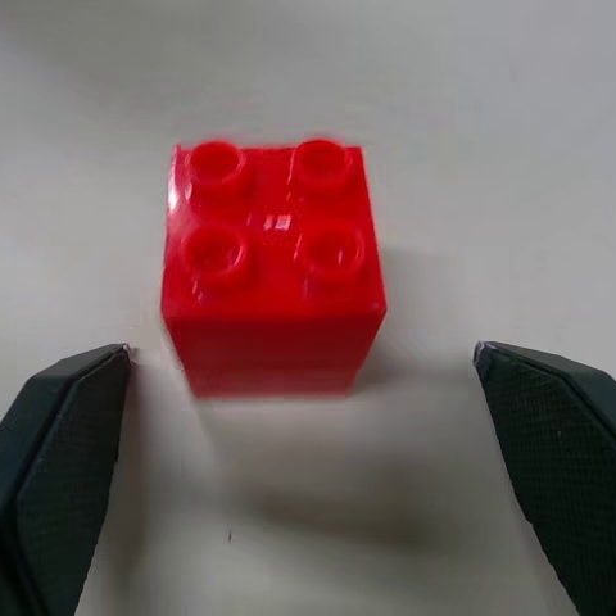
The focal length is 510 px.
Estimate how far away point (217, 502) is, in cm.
9.2
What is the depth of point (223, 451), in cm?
9.6
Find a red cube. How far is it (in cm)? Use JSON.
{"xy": [272, 300], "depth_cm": 7.5}
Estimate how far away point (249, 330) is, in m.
0.078
